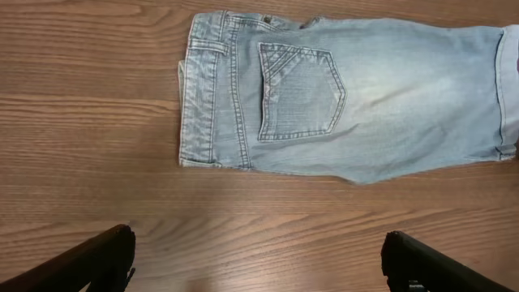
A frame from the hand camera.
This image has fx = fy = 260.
The axial distance from the jaws to the denim is 31.1 cm.
To be in line with the denim, the fingertips should slide 15.5 cm to the right.
